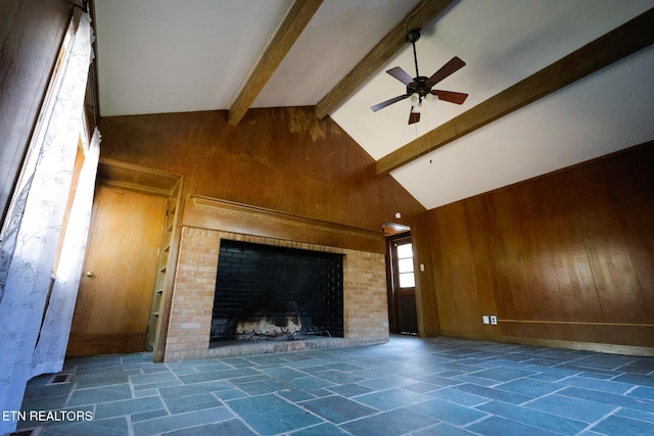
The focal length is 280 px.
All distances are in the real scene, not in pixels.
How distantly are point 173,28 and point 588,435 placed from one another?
4.07 meters

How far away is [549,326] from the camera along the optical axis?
441 cm

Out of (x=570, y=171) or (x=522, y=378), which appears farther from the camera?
(x=570, y=171)

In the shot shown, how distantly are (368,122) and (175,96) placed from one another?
3.18 metres

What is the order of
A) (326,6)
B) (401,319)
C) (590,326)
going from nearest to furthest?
1. (326,6)
2. (590,326)
3. (401,319)

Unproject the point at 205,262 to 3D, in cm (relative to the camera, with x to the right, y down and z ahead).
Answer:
(-154, 57, 360)

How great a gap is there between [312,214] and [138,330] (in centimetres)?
293

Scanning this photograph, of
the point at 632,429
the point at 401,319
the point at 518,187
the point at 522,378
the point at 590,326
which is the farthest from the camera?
the point at 401,319

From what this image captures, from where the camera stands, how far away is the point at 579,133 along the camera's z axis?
407 centimetres

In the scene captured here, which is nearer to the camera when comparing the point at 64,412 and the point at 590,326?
the point at 64,412

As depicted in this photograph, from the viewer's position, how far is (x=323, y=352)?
388cm

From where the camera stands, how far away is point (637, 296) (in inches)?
147

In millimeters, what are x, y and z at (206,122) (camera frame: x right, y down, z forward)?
(-1714, -1372, 4027)

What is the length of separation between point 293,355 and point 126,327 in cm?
227

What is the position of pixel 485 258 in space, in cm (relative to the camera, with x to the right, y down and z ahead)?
(300, 77, 532)

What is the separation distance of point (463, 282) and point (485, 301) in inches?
20.4

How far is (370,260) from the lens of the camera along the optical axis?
5.20m

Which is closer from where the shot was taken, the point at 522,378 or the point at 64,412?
the point at 64,412

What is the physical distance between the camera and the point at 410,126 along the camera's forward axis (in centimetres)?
503

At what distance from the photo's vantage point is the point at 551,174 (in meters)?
4.68

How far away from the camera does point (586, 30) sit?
10.5 ft

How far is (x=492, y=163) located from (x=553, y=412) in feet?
13.8

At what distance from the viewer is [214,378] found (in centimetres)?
246
